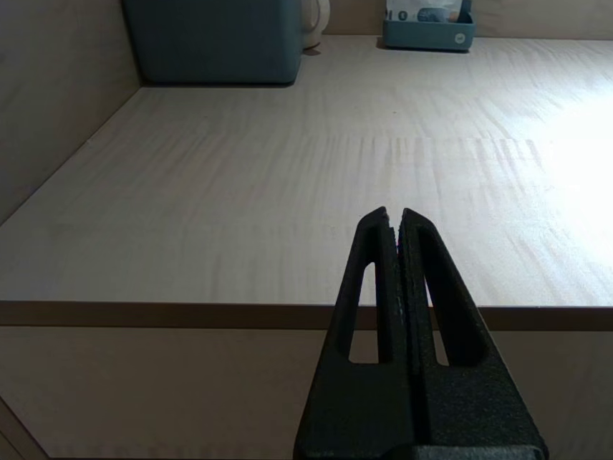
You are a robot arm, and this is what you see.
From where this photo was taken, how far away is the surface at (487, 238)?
approx. 25.8 cm
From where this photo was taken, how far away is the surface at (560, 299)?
approx. 21.8 cm
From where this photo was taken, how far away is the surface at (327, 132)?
approx. 36.6 cm
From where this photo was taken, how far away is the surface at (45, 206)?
approx. 30.0 cm
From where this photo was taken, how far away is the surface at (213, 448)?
approx. 29.9 cm
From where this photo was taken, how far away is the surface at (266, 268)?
approx. 24.8 cm
